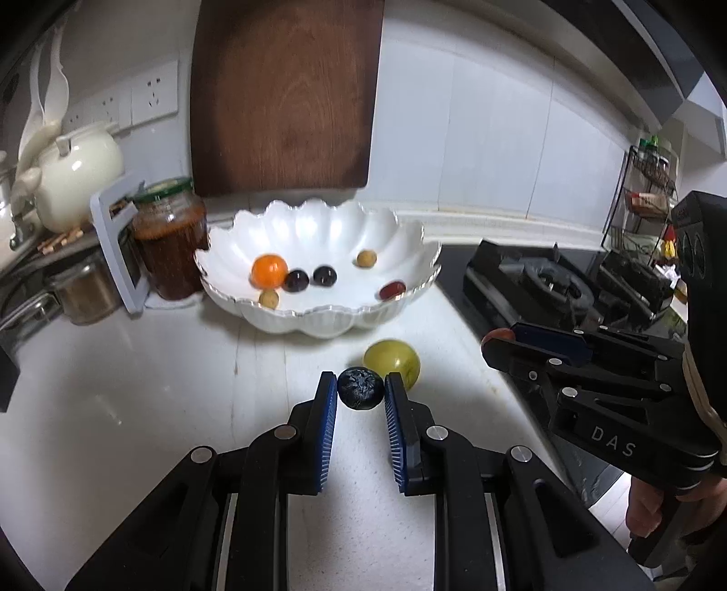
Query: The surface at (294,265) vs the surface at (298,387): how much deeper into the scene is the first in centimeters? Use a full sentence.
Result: The surface at (294,265) is farther from the camera than the surface at (298,387) by 14.2 centimeters.
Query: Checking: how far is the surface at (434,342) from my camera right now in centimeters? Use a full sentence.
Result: The photo places the surface at (434,342) at a depth of 28.8 centimeters.
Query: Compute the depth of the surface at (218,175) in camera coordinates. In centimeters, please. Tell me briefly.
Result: The scene depth at the surface at (218,175) is 33.6 centimeters.
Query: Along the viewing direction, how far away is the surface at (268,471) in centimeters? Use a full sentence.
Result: From where the picture was taken, the surface at (268,471) is about 5.8 centimeters away.
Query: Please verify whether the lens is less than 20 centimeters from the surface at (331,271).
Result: No.
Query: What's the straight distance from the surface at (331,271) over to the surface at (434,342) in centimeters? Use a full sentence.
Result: The direct distance between the surface at (331,271) and the surface at (434,342) works out to 14.4 centimeters.
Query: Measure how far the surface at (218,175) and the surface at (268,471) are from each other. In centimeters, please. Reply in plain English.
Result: Straight-line distance, the surface at (218,175) to the surface at (268,471): 40.7 centimeters.
